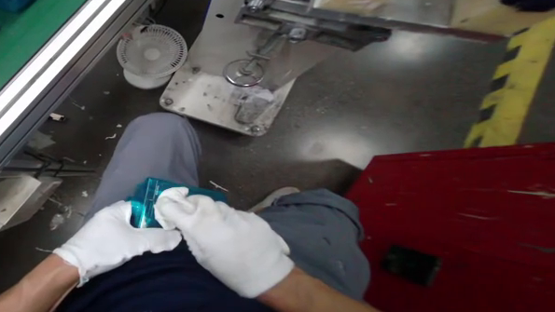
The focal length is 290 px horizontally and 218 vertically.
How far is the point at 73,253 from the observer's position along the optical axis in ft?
0.884

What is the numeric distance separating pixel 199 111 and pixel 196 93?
8.8 cm

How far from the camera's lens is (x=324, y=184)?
135.2 cm

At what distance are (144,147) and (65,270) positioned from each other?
0.247m

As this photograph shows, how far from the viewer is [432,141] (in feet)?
5.025

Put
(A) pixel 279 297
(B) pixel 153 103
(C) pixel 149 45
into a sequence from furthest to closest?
(B) pixel 153 103
(C) pixel 149 45
(A) pixel 279 297

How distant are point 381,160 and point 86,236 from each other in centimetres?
108.3

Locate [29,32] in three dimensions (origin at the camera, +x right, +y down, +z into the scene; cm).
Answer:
(-28.6, -20.3, 25.5)

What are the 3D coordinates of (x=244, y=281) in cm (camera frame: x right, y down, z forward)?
(-3.4, 15.5, 32.2)

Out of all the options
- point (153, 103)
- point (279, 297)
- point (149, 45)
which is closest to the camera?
point (279, 297)

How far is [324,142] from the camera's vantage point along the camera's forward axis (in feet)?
4.391

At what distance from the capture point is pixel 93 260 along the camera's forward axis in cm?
27.5

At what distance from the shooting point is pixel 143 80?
3.360ft

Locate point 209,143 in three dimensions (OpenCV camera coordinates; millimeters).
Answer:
(-232, -52, 1142)

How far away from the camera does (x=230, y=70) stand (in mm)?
736

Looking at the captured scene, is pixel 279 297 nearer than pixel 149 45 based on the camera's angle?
Yes

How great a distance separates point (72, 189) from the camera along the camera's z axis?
988mm

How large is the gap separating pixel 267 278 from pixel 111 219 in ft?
0.553

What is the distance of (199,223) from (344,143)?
3.621 ft

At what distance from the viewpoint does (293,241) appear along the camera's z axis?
531mm

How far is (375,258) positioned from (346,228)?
0.283 m
